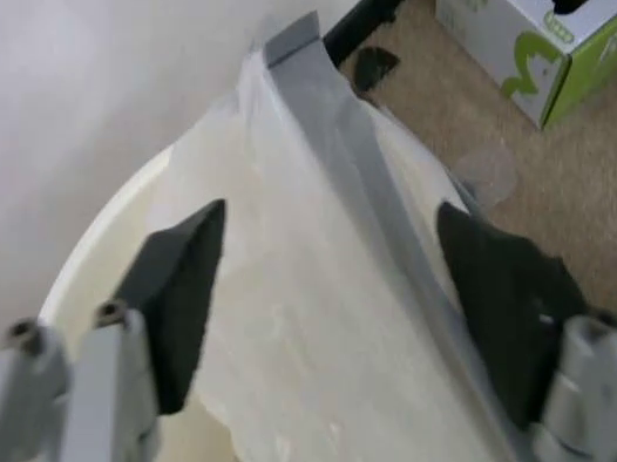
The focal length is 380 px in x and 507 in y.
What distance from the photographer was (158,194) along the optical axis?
9.33 inches

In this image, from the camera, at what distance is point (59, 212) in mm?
428

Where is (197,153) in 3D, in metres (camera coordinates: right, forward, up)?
(-0.068, 0.234, 0.036)

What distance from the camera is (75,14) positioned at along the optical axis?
0.340 meters

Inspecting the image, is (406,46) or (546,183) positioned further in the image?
(406,46)

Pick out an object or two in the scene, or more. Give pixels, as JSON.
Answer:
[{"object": "hanging bag", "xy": [312, 330]}]

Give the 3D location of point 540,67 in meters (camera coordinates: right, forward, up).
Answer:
(0.265, 0.443, 0.141)

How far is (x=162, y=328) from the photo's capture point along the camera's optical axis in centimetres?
9.3

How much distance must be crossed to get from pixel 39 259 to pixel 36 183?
0.084m

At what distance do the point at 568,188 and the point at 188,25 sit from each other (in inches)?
17.93

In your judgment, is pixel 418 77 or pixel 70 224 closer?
pixel 70 224

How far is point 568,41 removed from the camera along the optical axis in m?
0.409

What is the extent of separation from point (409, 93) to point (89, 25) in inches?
15.83

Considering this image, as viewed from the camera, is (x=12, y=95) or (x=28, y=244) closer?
(x=12, y=95)

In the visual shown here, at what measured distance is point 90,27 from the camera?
0.354m

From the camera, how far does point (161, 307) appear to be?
0.309ft

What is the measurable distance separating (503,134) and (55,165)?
530 mm

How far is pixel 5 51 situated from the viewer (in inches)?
12.62
